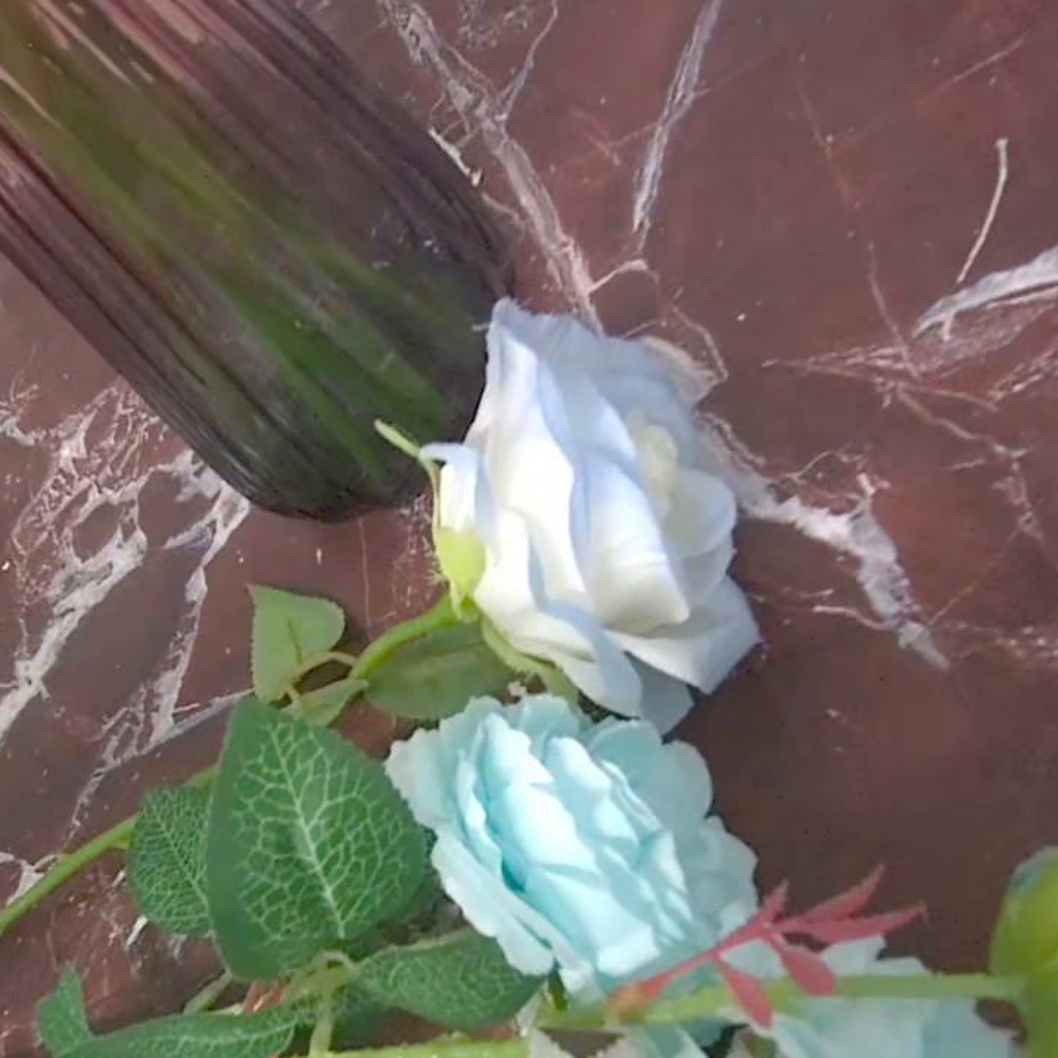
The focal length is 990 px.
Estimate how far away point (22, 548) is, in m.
0.393
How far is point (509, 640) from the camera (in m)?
0.201
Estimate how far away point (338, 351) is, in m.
0.240
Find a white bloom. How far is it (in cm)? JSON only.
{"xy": [584, 494], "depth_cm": 18.0}
